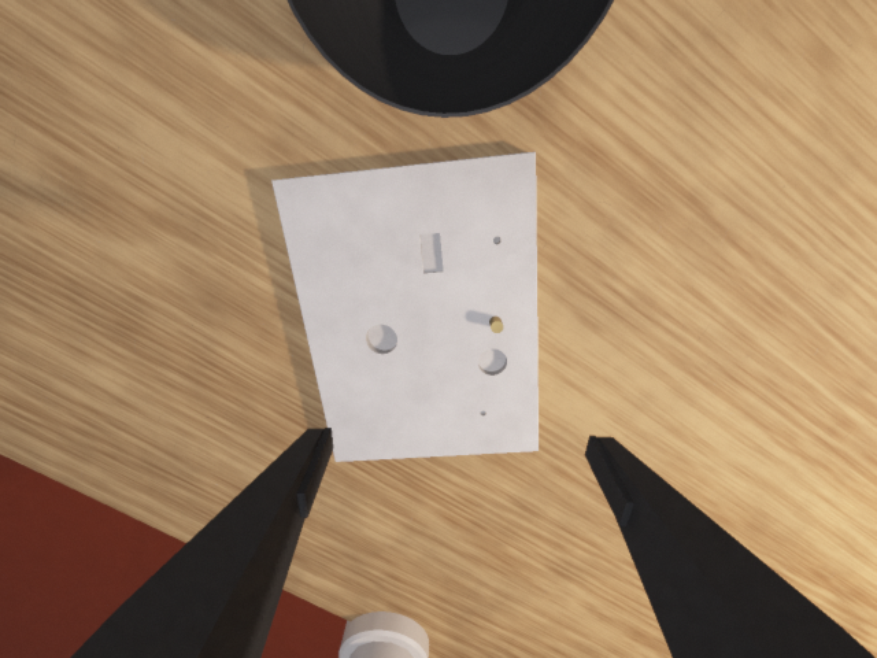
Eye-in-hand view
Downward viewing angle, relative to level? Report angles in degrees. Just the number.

70

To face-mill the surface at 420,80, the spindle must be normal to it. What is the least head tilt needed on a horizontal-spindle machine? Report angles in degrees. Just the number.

37

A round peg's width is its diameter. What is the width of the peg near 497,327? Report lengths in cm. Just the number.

0.8

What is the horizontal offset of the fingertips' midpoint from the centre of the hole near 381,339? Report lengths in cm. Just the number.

5.6

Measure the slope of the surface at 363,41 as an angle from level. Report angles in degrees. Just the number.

55

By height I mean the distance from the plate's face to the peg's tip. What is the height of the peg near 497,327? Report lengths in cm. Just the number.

1.1

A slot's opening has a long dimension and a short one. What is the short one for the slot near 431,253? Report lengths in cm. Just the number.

1.3

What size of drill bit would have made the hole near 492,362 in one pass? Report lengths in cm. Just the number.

2.1

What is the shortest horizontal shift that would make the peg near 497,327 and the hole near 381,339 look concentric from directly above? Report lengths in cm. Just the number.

8.0

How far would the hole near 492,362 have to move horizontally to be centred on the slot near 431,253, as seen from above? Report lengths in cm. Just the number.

8.7

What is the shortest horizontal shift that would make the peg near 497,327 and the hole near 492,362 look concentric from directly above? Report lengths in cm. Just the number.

3.0

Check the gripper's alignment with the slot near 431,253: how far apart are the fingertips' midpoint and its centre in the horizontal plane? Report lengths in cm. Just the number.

4.5

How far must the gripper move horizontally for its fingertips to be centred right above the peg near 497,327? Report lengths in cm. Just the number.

2.6

